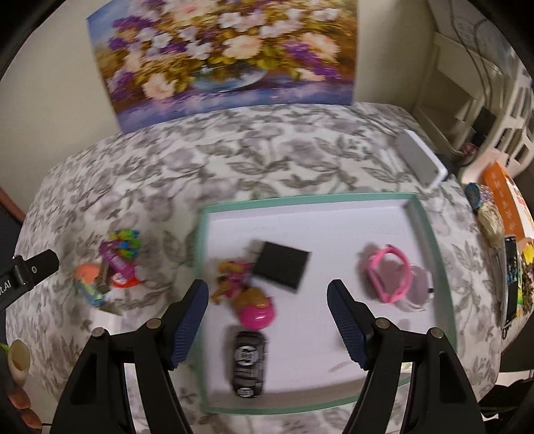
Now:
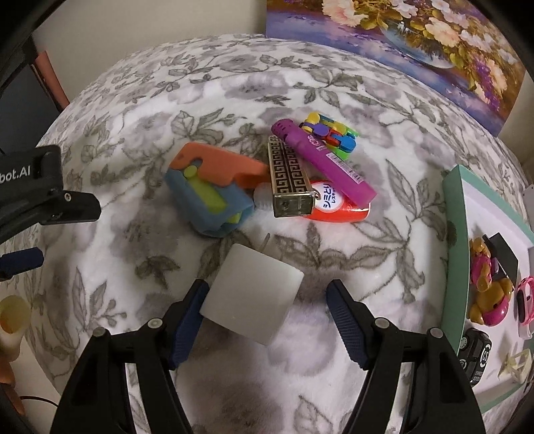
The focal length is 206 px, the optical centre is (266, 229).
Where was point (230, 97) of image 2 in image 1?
[97, 220]
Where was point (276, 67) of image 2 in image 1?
[119, 177]
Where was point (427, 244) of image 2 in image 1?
[188, 279]
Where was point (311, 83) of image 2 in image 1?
[133, 186]
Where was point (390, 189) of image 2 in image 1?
[163, 252]
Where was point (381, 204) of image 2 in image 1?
[156, 265]
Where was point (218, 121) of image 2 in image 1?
[92, 242]
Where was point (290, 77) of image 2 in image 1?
[121, 189]
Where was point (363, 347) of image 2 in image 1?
on the gripper
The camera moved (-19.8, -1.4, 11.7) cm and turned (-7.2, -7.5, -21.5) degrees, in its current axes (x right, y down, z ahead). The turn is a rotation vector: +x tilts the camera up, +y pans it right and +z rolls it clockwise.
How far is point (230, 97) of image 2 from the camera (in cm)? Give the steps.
Same point in image 1: (97, 220)
Lens distortion: too large to triangulate
Depth by eye ≈ 18.7 cm
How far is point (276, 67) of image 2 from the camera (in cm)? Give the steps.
Same point in image 1: (119, 177)
Lens distortion: too large to triangulate
Depth by eye ≈ 21.7 cm
